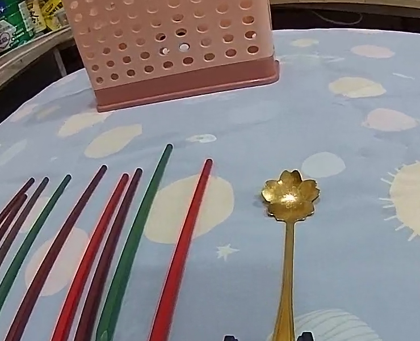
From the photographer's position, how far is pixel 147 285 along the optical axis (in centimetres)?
15.6

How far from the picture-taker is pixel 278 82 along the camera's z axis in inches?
12.04

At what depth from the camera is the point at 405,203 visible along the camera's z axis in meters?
0.158

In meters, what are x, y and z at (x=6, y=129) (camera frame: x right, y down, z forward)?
(-0.279, -0.074, 0.428)

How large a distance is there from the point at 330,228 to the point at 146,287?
0.298 feet

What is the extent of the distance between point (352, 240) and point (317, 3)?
0.605m

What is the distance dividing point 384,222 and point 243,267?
71mm

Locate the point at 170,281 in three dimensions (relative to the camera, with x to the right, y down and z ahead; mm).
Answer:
(-18, 49, 152)

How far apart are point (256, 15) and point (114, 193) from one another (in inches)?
7.32

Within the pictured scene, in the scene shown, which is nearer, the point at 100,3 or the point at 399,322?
the point at 399,322

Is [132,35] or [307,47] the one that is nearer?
[132,35]

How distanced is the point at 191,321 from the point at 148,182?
0.107m

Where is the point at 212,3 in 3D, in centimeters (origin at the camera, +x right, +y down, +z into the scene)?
(-0.3, -14.3, 27.7)

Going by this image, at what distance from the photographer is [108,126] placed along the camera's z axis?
0.313m

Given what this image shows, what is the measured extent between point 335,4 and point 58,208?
0.613 m

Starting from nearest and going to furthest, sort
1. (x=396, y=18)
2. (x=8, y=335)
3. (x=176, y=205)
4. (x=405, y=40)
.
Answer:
(x=8, y=335), (x=176, y=205), (x=405, y=40), (x=396, y=18)

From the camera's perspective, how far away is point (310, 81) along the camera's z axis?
0.981 feet

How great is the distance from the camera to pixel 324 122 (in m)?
0.235

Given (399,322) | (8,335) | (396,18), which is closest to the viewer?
(399,322)

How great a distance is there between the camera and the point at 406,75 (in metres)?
0.286

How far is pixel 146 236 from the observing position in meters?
0.183

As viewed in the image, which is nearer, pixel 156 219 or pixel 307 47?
pixel 156 219

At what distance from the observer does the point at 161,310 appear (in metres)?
0.141
